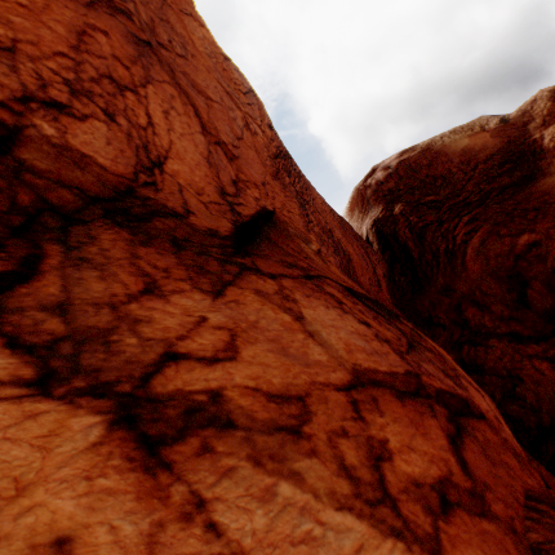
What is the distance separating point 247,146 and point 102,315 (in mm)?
5991

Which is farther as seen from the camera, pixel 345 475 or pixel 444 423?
pixel 444 423

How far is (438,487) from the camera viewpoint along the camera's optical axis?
2.66 metres

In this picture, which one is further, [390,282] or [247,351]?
[390,282]

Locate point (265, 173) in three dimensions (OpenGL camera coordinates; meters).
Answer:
(-0.21, 2.10, -8.13)

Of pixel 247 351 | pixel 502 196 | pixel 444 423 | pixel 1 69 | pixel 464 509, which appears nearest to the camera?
pixel 464 509

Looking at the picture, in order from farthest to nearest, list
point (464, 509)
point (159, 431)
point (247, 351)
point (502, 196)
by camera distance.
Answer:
point (502, 196) > point (247, 351) > point (464, 509) > point (159, 431)

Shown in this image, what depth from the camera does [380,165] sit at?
614 inches

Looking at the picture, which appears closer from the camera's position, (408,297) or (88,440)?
(88,440)

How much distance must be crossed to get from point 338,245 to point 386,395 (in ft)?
16.5

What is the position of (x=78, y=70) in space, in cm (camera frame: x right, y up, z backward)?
(-229, 243, -484)

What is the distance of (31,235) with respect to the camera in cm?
359

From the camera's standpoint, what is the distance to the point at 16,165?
3.80 m

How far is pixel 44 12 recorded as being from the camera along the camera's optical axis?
4.94 m

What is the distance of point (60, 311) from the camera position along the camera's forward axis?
292cm

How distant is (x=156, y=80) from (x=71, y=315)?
443 cm

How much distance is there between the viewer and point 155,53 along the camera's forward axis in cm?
632

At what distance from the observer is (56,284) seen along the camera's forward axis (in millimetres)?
3148

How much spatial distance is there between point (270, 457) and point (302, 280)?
2.71 metres

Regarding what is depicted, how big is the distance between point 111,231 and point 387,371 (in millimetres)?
2855

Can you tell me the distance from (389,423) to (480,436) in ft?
4.17

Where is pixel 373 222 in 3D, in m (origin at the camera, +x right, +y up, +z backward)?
(3.50, 2.01, -14.40)

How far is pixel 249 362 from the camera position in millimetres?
3101
